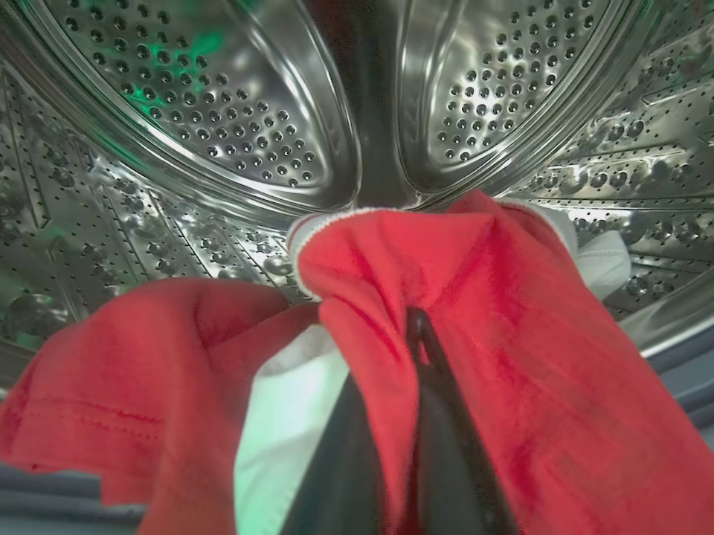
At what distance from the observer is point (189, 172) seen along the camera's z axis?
0.35 metres

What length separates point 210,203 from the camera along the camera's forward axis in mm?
355

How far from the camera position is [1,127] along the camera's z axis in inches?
9.89

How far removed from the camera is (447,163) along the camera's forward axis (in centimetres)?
35.6

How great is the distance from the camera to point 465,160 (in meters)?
0.35

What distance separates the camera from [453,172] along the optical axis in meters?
0.36

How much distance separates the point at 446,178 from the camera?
0.36 metres
